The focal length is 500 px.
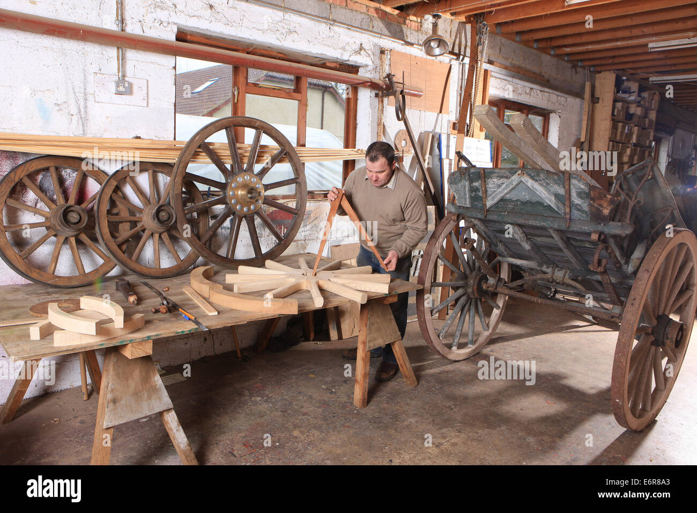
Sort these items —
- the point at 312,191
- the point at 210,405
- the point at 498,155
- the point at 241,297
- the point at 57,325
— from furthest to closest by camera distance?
the point at 498,155 > the point at 312,191 > the point at 210,405 > the point at 241,297 > the point at 57,325

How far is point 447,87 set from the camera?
5367 millimetres

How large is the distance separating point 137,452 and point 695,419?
11.1 ft

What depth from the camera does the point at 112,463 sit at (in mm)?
2479

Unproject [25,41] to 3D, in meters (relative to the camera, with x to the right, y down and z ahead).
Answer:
(-1.82, -1.21, 2.85)

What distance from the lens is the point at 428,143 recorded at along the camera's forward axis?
5051mm

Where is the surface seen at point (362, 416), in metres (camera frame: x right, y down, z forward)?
(0.09, 0.97, 3.06)

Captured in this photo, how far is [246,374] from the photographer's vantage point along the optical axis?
11.8 ft

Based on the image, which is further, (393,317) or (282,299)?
(393,317)

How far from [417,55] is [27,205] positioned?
12.1 ft

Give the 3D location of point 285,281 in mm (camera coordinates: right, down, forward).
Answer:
(-368, 149, 2943)

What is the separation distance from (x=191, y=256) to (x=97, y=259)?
22.5 inches

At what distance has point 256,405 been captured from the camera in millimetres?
3125

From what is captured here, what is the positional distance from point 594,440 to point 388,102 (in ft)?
10.8

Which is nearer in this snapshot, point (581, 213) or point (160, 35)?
point (581, 213)

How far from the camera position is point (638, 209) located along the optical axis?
2963mm

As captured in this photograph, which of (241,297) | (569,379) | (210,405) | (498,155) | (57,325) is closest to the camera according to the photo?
(57,325)

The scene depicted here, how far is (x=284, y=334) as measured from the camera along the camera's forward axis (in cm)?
421

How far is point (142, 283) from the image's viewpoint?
298 centimetres

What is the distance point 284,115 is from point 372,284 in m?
4.27

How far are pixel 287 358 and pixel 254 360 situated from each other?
252mm

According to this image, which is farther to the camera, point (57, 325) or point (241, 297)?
point (241, 297)

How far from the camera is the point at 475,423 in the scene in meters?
3.05
